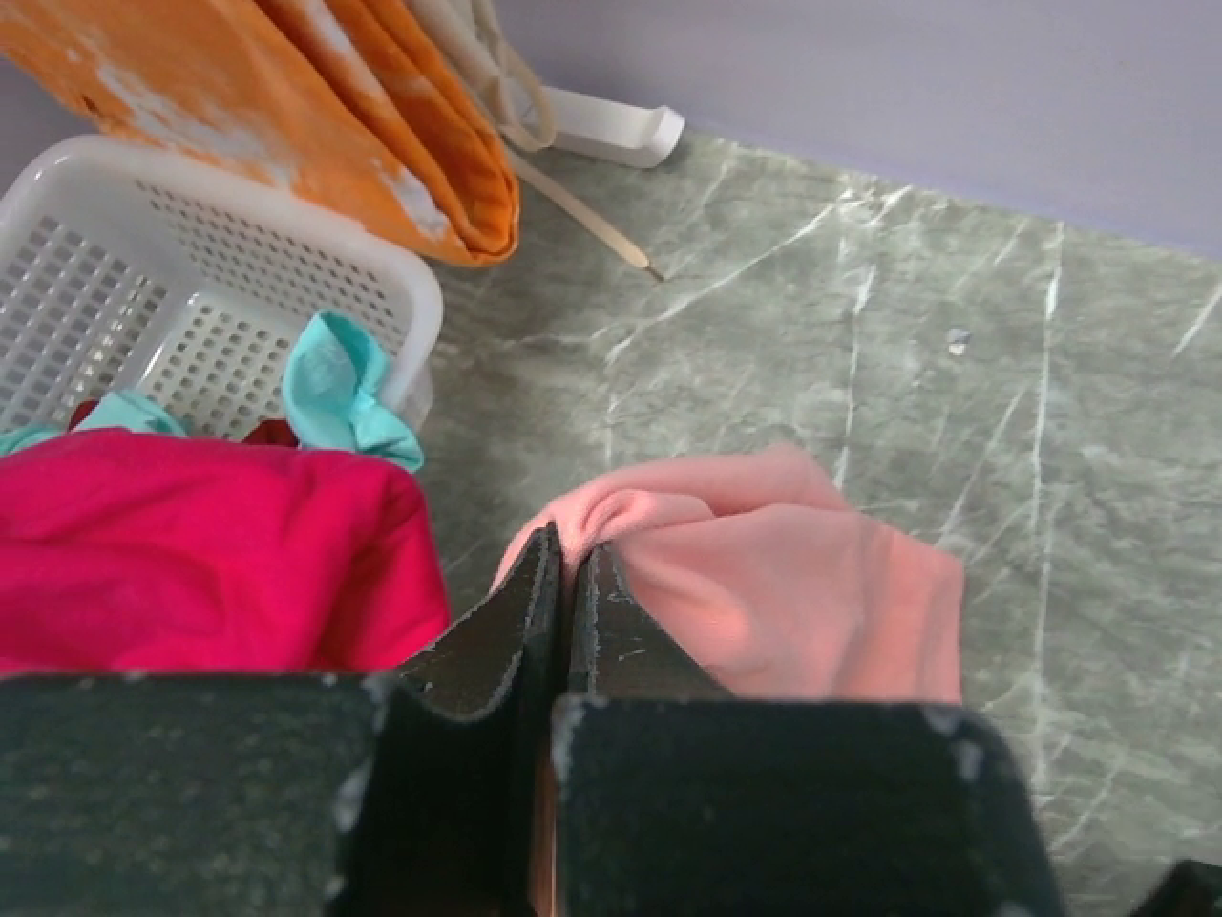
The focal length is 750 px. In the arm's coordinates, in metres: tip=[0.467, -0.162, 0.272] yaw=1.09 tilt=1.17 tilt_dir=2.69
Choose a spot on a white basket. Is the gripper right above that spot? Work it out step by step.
White basket: pixel (189, 249)
Spot straight below the gripper: (642, 636)
Error right in the picture ≈ -0.268 m
Error up in the picture ≈ 0.222 m
Picture right, in the arm's axes = (cos(yaw), sin(yaw)) = (cos(1.09), sin(1.09)) = (0.462, 0.887)
Picture up, in the arm's axes = (-sin(yaw), cos(yaw)) = (-0.887, 0.462)
Move = error right × picture right + error up × picture up = -0.268 × (0.462, 0.887) + 0.222 × (-0.887, 0.462) = (-0.321, -0.135) m
New position = tip + move = (0.467, -0.162) + (-0.321, -0.135) = (0.146, -0.297) m
Length of the move = √((-0.321)² + (-0.135)²) = 0.348 m
Lined up (within 0.02 m)? 0.348 ≥ 0.02, so no
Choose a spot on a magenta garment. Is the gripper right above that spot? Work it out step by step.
Magenta garment: pixel (189, 554)
Spot straight below the gripper: (642, 636)
Error right in the picture ≈ -0.152 m
Error up in the picture ≈ 0.018 m
Picture right, in the arm's axes = (cos(yaw), sin(yaw)) = (cos(1.09), sin(1.09)) = (0.462, 0.887)
Picture up, in the arm's axes = (-sin(yaw), cos(yaw)) = (-0.887, 0.462)
Move = error right × picture right + error up × picture up = -0.152 × (0.462, 0.887) + 0.018 × (-0.887, 0.462) = (-0.086, -0.127) m
New position = tip + move = (0.467, -0.162) + (-0.086, -0.127) = (0.381, -0.289) m
Length of the move = √((-0.086)² + (-0.127)²) = 0.153 m
Lined up (within 0.02 m)? 0.153 ≥ 0.02, so no
